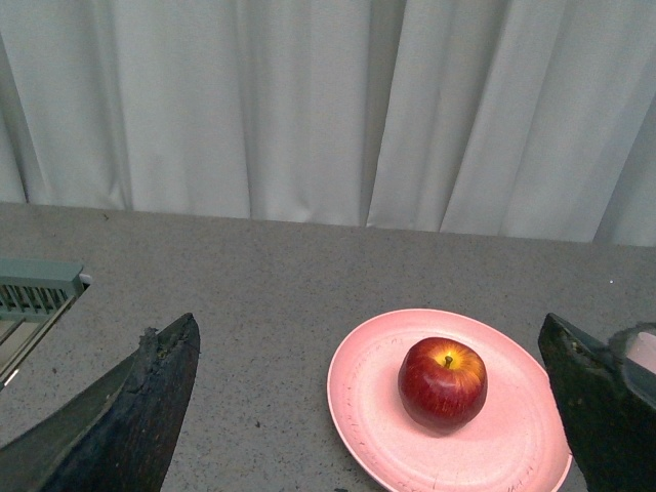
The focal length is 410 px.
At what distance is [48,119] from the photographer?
64.1 centimetres

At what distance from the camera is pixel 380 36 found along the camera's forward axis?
0.566 metres

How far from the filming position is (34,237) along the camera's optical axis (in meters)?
0.642

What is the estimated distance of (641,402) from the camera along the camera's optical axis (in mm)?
70

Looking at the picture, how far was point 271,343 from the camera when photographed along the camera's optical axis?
0.476m

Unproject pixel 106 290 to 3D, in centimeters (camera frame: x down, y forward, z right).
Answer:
(5.2, 54.5, -29.7)

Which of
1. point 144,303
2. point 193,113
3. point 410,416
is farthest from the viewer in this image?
point 193,113

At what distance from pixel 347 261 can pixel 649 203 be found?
520 mm

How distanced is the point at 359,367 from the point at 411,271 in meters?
0.220

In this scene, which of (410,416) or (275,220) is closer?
(410,416)

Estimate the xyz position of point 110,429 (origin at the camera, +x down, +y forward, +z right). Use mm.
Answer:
(28, 65, -35)

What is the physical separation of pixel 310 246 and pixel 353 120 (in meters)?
0.205

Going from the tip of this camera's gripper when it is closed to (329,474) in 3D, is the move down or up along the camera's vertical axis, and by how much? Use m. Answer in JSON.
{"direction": "down", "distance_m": 0.172}

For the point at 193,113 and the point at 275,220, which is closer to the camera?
the point at 193,113

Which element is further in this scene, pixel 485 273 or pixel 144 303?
pixel 485 273

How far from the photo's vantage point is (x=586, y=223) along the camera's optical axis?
27.10 inches

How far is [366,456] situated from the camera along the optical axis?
356 millimetres

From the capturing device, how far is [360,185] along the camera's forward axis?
2.221 feet

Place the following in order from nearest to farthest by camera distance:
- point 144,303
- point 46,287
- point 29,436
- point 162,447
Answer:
point 29,436
point 162,447
point 144,303
point 46,287

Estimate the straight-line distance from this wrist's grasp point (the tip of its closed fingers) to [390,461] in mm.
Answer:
307

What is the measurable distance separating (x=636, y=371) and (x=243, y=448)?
354mm

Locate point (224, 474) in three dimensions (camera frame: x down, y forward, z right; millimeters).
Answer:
(189, 346, -87)

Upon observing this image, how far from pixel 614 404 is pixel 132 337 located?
1.620 ft

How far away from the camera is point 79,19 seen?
577 millimetres

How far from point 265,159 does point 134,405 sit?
62.7 centimetres

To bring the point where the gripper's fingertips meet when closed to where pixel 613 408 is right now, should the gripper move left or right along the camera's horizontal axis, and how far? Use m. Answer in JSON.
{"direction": "right", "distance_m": 0.043}

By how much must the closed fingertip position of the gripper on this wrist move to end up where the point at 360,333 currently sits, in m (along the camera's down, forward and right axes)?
(0.073, 0.359, 0.027)
